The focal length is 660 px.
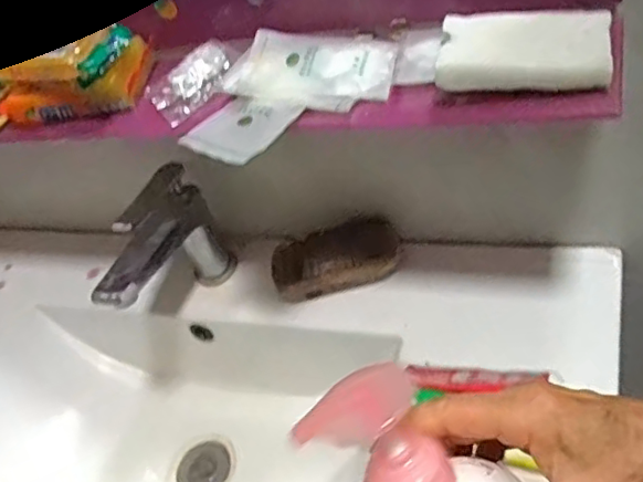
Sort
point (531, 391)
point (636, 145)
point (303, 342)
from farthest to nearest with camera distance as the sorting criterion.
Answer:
point (303, 342), point (636, 145), point (531, 391)

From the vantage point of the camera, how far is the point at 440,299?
1.980ft

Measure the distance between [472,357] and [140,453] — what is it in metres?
0.396

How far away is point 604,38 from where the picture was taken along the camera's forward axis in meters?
0.395

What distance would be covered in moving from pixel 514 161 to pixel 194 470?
1.501 ft

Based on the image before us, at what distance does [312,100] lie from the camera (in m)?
0.451

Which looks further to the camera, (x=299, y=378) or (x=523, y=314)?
(x=299, y=378)

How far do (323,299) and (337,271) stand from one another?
3.2cm

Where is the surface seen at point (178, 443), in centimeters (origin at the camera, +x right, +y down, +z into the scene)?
(-15.9, 22.6, 73.9)

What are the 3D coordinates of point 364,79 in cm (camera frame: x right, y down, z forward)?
(2.9, -11.0, 45.2)

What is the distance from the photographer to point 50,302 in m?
0.778

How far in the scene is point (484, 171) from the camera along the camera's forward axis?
0.603 meters

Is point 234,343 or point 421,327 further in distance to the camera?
point 234,343

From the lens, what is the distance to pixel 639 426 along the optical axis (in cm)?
27.5

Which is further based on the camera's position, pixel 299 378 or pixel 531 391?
pixel 299 378

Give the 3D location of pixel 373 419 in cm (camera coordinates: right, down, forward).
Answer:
(2.2, 7.5, 27.8)

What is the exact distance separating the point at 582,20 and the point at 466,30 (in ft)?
0.229

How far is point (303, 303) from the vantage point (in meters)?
0.648

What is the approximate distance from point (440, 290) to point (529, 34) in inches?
10.52

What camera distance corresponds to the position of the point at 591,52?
38.3cm

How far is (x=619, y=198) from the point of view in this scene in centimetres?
56.1

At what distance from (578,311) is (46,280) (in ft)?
1.978

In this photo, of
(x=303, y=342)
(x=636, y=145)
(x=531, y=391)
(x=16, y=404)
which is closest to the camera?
(x=531, y=391)
